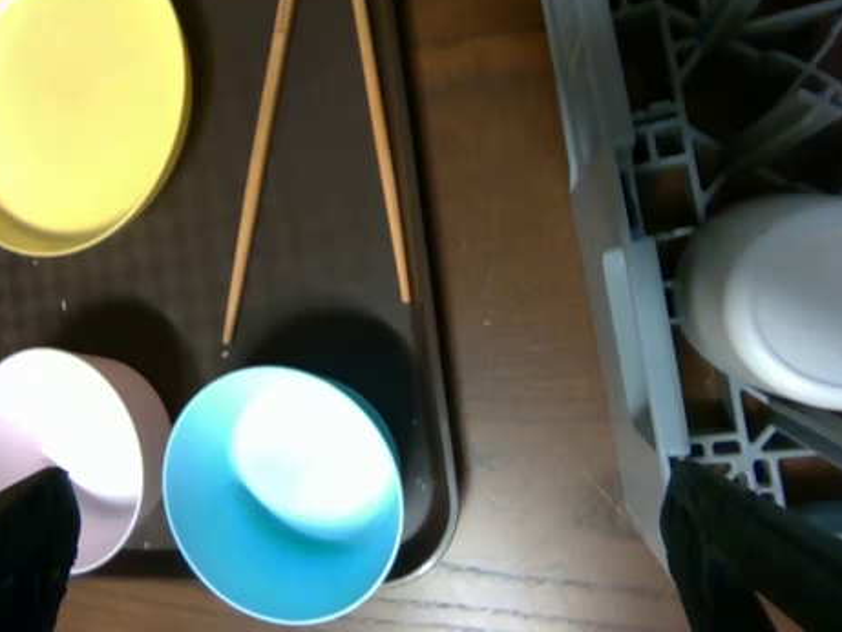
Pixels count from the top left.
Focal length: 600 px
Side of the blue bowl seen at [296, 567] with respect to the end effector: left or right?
left

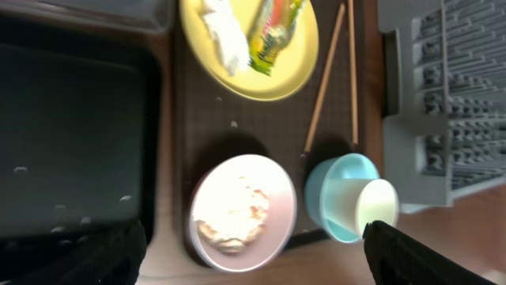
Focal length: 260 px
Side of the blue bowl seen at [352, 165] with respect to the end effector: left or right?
right

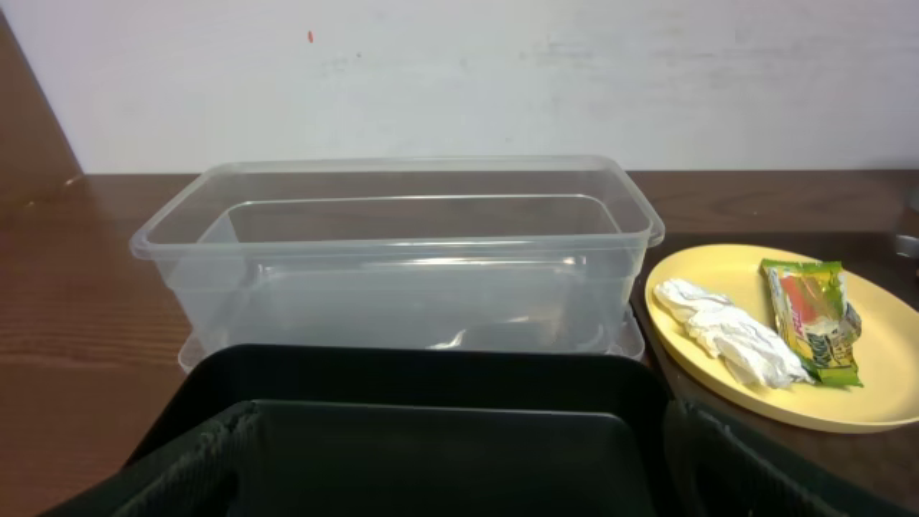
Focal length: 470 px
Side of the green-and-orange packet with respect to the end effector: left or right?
right

